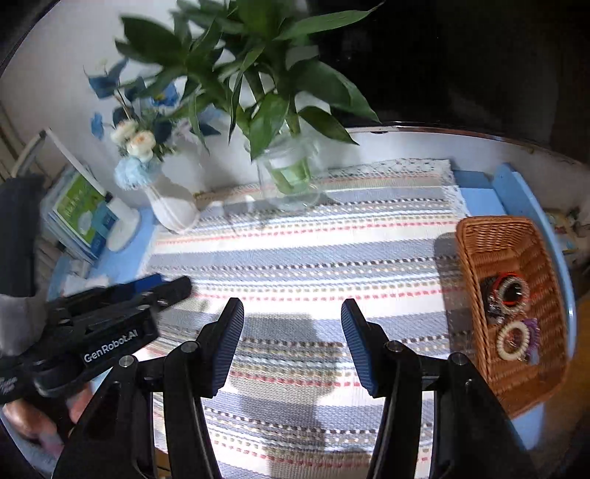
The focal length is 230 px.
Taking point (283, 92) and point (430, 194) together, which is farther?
point (430, 194)

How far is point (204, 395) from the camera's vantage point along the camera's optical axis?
0.202 ft

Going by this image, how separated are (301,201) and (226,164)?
7.87 inches

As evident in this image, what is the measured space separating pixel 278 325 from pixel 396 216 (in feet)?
0.893

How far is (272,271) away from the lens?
0.377 meters

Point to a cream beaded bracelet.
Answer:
(513, 341)

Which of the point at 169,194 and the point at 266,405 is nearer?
the point at 266,405

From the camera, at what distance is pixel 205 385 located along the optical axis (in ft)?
0.210

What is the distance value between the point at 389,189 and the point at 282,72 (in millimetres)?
299

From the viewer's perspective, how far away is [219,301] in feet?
1.209

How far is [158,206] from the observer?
408 millimetres

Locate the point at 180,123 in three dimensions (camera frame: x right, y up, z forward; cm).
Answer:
(-21.4, 22.8, 34.1)

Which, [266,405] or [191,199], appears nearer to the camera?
[266,405]

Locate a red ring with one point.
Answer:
[511,289]

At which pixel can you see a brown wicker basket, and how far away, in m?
(479, 240), 0.268 m

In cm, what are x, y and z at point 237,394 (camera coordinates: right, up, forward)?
(-8.4, -22.1, 27.5)

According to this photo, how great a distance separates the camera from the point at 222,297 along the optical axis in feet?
1.219

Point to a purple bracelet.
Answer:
[533, 328]

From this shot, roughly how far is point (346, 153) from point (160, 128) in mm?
360

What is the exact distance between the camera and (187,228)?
477 mm

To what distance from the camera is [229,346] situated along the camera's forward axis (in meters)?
0.094
